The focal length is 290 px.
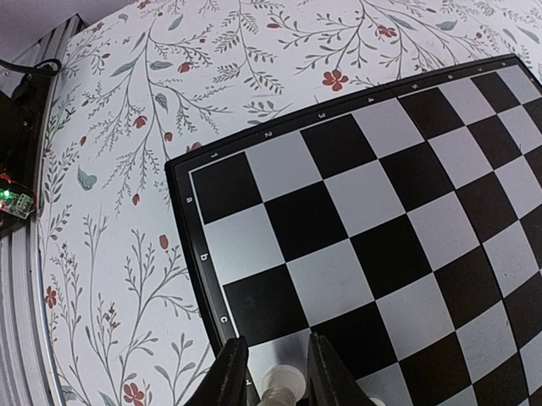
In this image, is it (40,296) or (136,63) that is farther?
(136,63)

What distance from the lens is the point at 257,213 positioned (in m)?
0.140

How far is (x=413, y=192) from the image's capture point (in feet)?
0.436

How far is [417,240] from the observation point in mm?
125

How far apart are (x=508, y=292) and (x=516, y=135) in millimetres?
98

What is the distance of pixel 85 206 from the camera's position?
175 millimetres

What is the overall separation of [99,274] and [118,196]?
0.053 metres

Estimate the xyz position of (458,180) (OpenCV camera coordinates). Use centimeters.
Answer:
(9.9, -1.1, 13.1)

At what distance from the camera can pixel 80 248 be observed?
0.542ft

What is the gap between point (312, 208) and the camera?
5.40 inches

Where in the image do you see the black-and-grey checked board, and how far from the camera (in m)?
(373,194), 0.135 m

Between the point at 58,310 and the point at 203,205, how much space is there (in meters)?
0.135

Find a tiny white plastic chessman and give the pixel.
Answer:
(284, 385)

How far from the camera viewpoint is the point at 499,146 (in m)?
0.134

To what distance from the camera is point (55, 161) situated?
19.4cm

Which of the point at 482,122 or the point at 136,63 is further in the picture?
the point at 136,63

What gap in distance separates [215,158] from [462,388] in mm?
175

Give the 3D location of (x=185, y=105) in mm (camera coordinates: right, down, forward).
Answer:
(-61, -68, 190)

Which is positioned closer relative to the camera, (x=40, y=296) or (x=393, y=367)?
(x=393, y=367)
